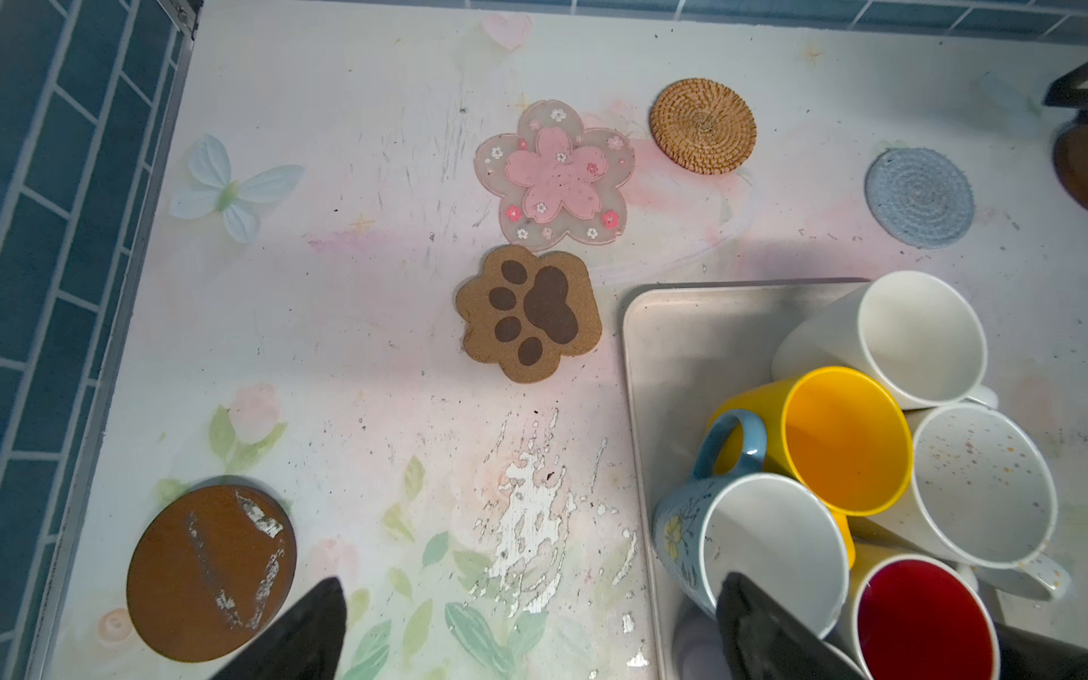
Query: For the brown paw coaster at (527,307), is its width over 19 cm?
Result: no
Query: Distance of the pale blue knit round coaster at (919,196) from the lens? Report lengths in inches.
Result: The camera is 15.2 in from the pale blue knit round coaster at (919,196).
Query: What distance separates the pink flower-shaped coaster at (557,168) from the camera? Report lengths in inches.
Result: Maybe 14.5 in.
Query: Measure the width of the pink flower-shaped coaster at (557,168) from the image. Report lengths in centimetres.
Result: That'd be about 15.0 cm.
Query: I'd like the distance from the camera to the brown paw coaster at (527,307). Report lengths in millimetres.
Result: 336 mm from the camera.
